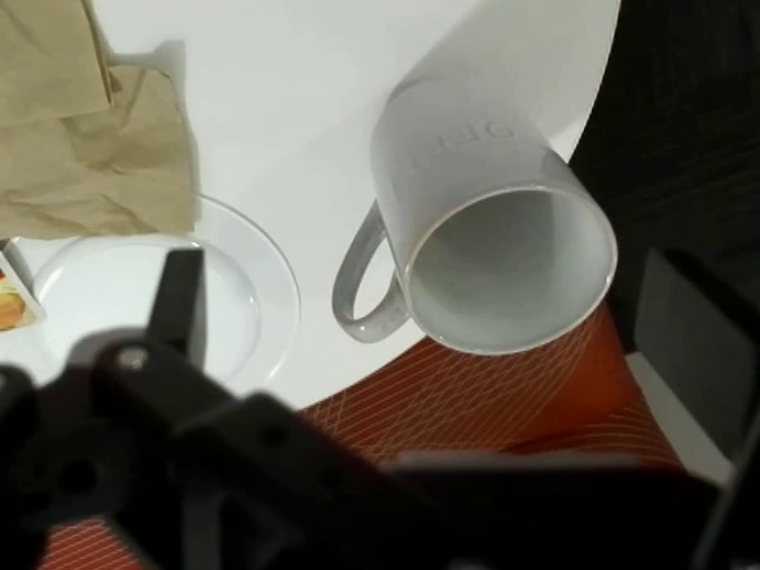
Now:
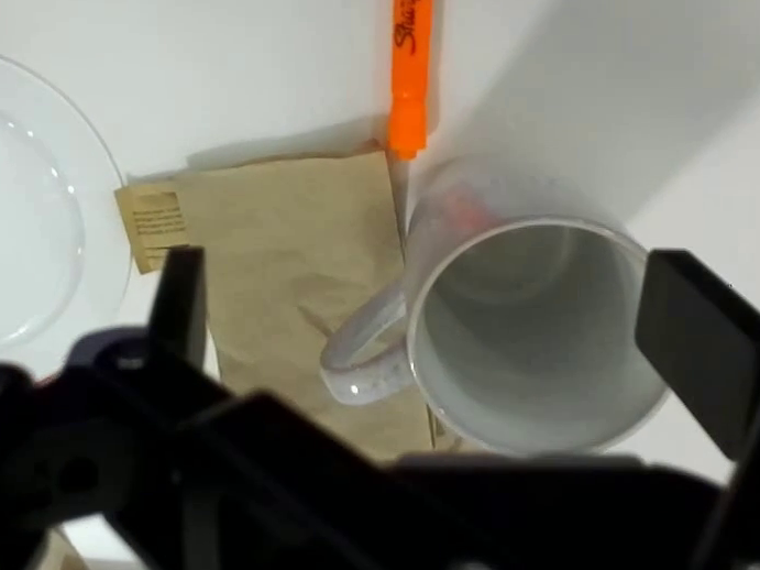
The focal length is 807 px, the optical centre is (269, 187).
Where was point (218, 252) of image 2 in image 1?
out of view
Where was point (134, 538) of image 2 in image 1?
on the gripper
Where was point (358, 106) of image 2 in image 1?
out of view
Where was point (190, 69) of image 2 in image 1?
out of view
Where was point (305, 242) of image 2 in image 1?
out of view
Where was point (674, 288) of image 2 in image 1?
on the gripper
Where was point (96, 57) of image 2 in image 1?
out of view
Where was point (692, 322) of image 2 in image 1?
on the gripper
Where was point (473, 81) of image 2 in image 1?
out of view
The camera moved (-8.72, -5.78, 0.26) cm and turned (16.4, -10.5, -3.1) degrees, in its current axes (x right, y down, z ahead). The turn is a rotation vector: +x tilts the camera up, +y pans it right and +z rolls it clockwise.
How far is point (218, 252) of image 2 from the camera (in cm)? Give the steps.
In image 1: out of view, so can't triangulate
Depth ~ 40.0 cm
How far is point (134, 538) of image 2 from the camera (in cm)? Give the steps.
In image 1: it moves with the camera, so can't triangulate
Depth ~ 11.1 cm
